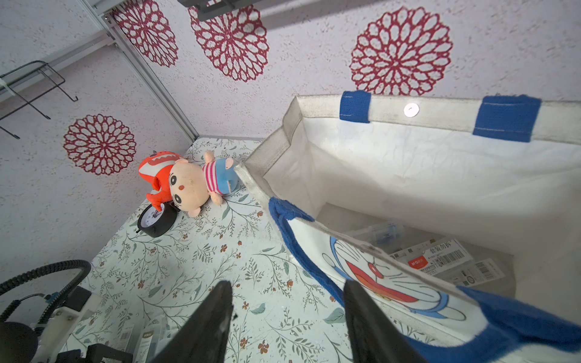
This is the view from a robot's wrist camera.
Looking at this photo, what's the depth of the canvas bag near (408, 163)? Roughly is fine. 25 cm
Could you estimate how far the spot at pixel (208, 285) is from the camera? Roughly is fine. 41 cm
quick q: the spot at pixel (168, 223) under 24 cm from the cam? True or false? False
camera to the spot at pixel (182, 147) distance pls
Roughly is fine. 84 cm
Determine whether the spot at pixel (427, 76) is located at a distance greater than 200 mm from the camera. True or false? True
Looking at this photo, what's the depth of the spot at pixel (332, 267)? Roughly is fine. 19 cm
